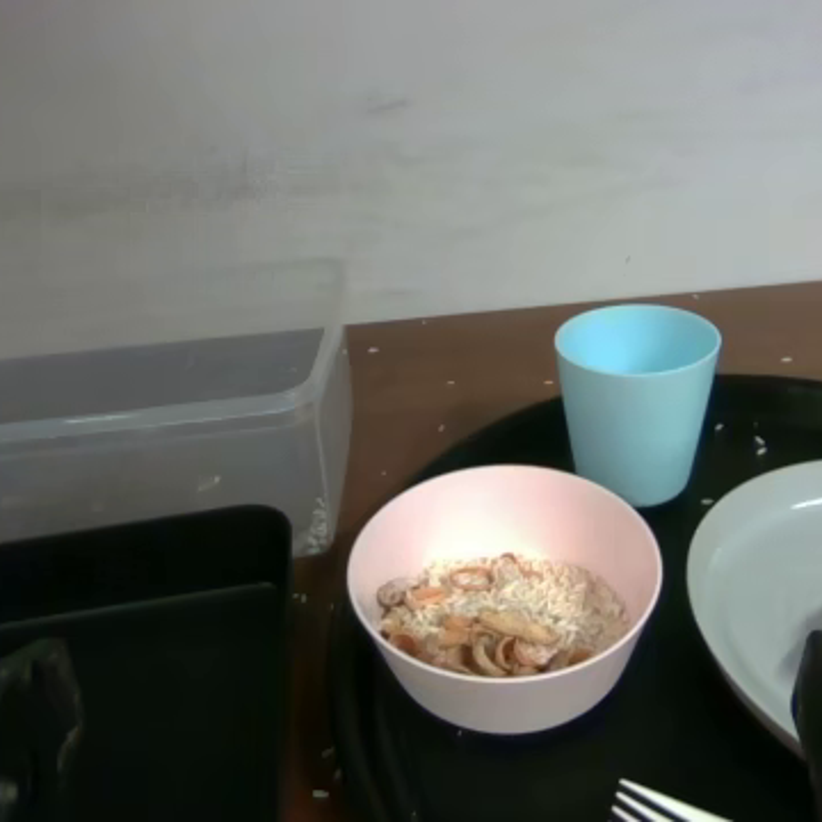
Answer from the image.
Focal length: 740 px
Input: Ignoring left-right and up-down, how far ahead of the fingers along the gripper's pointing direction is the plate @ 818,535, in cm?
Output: 21.3 cm.
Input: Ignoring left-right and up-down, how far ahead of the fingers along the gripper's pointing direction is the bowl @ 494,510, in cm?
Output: 20.7 cm.
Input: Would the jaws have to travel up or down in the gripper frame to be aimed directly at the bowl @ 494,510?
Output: Down.
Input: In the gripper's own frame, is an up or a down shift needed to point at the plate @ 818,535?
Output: Down.
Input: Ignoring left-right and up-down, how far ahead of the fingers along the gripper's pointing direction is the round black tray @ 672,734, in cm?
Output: 11.8 cm.
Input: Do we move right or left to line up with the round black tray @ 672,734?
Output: Right.
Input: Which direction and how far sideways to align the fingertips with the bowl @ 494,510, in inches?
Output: 0.9 in to the right.
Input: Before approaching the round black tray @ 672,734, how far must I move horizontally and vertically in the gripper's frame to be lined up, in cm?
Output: 8.4 cm to the right; 15.0 cm down.
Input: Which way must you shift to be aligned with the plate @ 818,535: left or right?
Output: Right.
